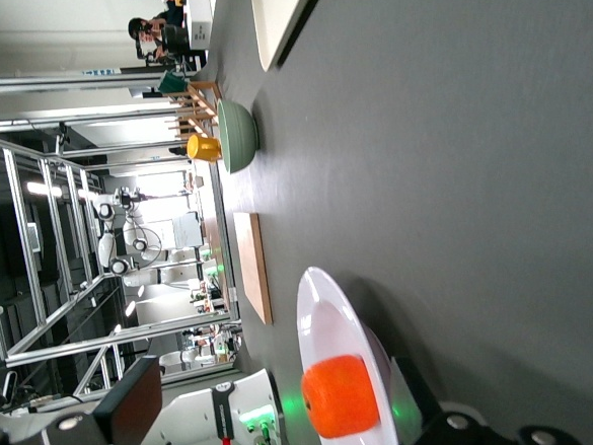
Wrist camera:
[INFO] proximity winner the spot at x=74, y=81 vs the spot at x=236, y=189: spot at x=236, y=189
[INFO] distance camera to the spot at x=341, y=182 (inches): 13.9
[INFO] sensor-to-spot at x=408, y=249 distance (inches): 10.1
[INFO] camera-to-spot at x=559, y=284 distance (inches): 6.0
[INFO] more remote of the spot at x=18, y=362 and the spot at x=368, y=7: spot at x=18, y=362
